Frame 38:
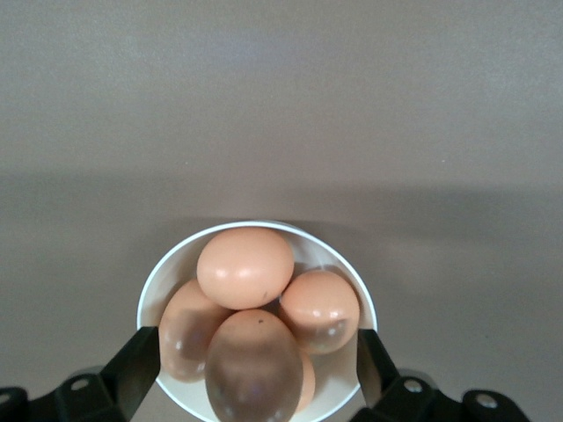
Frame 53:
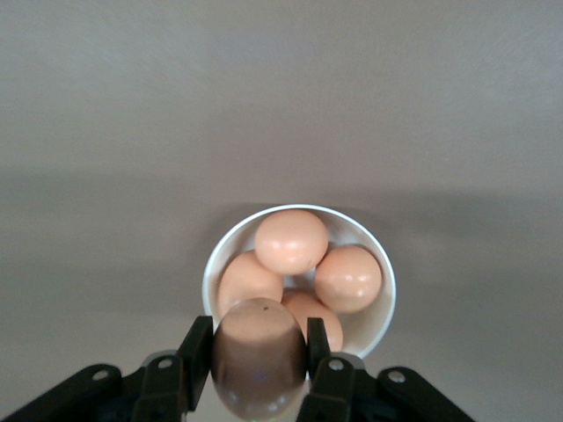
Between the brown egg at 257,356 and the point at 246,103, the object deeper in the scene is the point at 246,103.
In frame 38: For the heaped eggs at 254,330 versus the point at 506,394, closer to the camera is the heaped eggs at 254,330.
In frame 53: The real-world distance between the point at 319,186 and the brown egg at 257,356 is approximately 13.1 centimetres.
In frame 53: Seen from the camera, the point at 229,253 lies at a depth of 22.0 centimetres.
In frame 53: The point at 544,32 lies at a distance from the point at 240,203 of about 22.3 centimetres.
